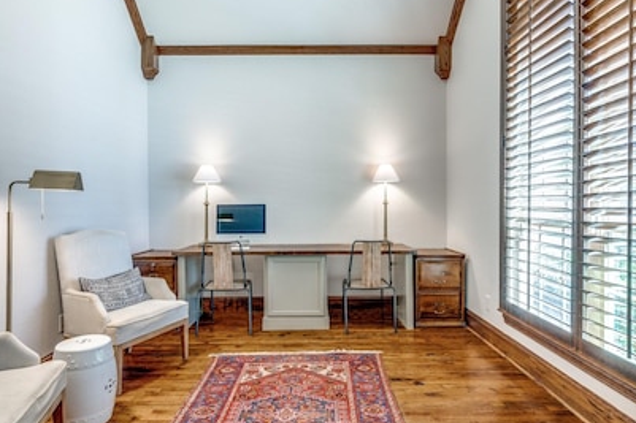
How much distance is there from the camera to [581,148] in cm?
226

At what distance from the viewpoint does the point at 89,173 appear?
11.6 feet

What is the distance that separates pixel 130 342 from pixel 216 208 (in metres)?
2.11

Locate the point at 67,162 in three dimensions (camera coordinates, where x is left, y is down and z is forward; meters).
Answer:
(1.93, -0.38, 3.22)

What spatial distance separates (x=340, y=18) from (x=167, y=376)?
3.70 metres

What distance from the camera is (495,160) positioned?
10.9 ft

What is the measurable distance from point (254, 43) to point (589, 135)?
348 cm

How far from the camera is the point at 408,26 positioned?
14.3 ft

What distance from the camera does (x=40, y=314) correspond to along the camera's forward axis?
2914 millimetres

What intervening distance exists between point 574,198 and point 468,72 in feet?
6.80

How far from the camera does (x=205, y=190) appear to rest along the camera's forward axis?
15.2 feet

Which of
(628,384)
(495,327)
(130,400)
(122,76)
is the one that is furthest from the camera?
(122,76)

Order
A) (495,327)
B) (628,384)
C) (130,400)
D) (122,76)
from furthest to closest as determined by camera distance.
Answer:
(122,76), (495,327), (130,400), (628,384)

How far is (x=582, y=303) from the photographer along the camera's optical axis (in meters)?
2.22

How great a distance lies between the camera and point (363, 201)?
463cm

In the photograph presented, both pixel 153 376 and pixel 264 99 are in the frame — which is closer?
pixel 153 376

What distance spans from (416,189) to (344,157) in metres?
0.88

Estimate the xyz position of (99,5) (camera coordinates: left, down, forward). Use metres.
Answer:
(1.92, -1.81, 3.66)

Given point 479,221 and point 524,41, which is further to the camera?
point 479,221

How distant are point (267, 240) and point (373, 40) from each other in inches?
98.3

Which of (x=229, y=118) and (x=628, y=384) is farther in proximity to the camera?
(x=229, y=118)

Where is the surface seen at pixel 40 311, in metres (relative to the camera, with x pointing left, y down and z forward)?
(1.93, 0.70, 2.92)

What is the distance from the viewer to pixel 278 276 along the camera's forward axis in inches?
156
